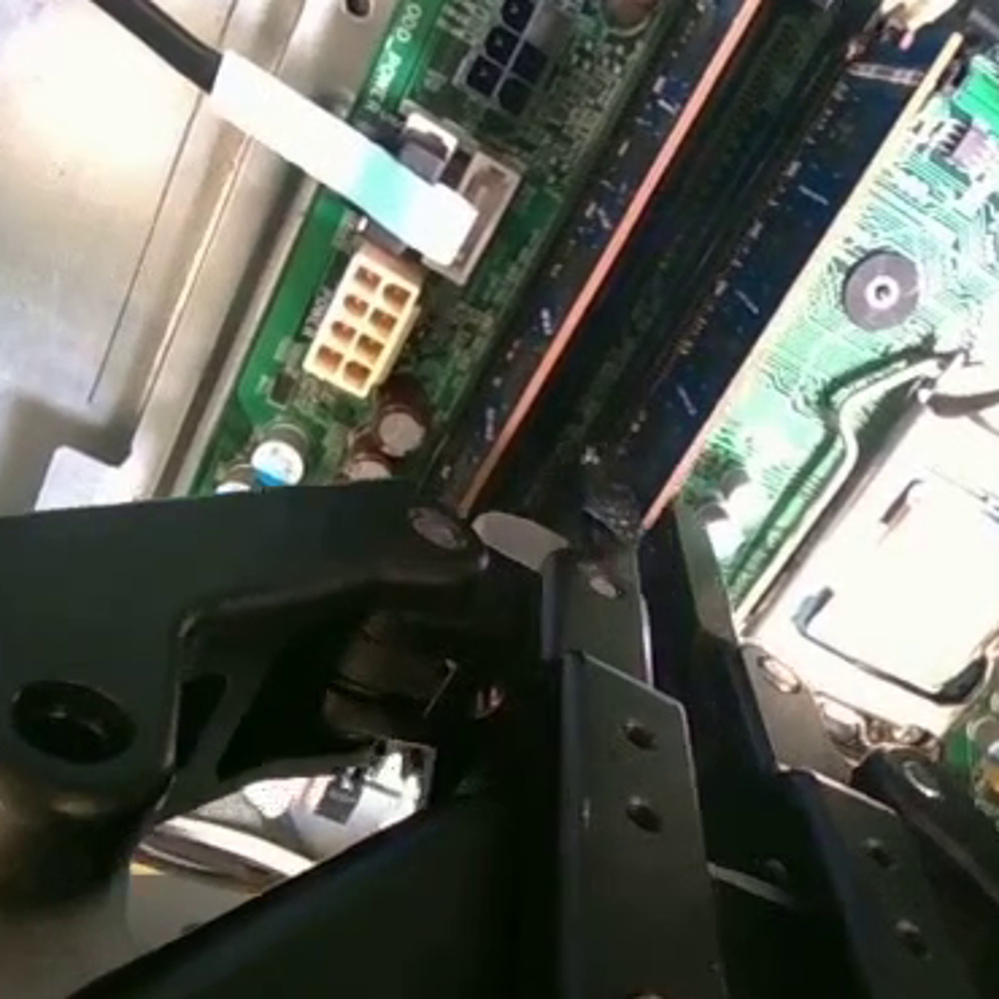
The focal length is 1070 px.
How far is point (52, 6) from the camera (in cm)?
15.2
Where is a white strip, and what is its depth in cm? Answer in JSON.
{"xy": [349, 163], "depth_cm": 13.3}
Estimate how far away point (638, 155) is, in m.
0.13
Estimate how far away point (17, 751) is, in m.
0.06
